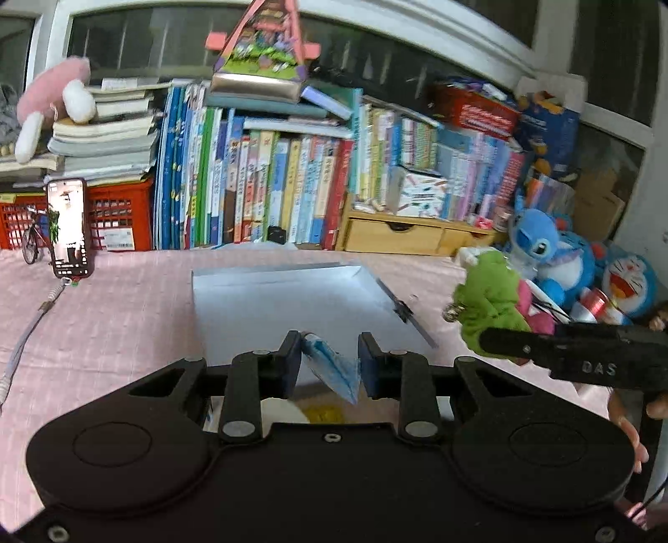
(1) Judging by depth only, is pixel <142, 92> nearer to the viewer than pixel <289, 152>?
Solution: Yes.
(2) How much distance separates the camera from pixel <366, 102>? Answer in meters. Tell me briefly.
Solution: Looks like 0.556 m.
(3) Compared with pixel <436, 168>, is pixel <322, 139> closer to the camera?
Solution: Yes.
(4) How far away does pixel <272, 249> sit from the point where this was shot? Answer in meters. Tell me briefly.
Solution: It's roughly 0.595 m from the lens.
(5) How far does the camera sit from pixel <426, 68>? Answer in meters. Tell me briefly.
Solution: Roughly 0.707 m from the viewpoint.
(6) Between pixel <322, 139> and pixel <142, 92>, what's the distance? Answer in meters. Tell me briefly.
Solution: My estimate is 0.334 m.
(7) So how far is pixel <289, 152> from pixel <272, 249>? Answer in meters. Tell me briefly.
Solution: The distance is about 0.188 m.
